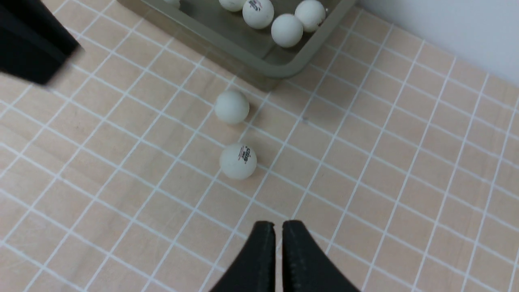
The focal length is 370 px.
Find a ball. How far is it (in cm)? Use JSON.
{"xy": [238, 159], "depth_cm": 38.9}
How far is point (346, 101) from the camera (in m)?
0.461
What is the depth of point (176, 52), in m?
0.461
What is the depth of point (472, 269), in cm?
39.7
